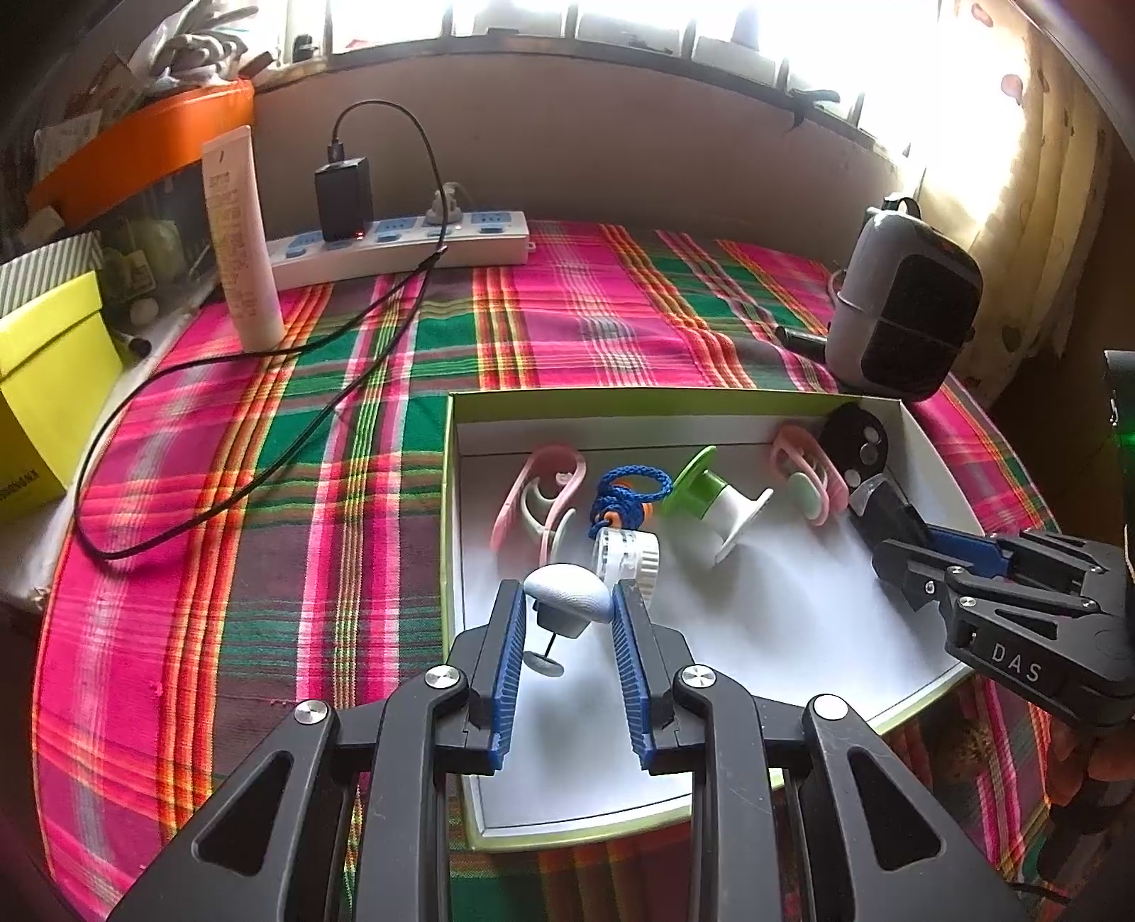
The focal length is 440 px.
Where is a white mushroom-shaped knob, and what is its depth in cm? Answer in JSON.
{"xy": [569, 593], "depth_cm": 11.0}
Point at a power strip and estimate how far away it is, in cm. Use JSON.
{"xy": [486, 238], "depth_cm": 29.3}
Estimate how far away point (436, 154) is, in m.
0.372
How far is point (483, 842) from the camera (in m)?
0.070
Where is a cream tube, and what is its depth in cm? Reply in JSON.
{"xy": [250, 276], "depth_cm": 18.6}
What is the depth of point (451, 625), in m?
0.112
